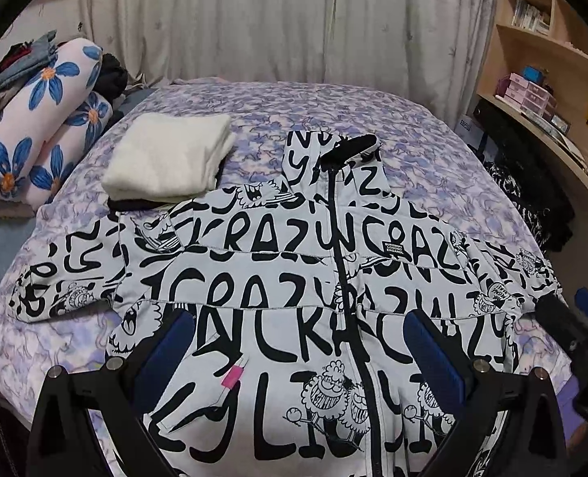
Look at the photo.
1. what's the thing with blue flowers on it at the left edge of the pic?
a white pillow
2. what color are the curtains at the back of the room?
The curtains are light grey.
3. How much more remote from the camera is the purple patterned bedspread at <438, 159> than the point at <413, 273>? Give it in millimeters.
299 millimeters
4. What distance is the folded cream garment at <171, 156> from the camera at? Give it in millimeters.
471 millimeters
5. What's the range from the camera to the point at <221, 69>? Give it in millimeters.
1136 millimeters
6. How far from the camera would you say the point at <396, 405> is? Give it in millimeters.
233 millimeters
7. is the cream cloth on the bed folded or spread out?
folded
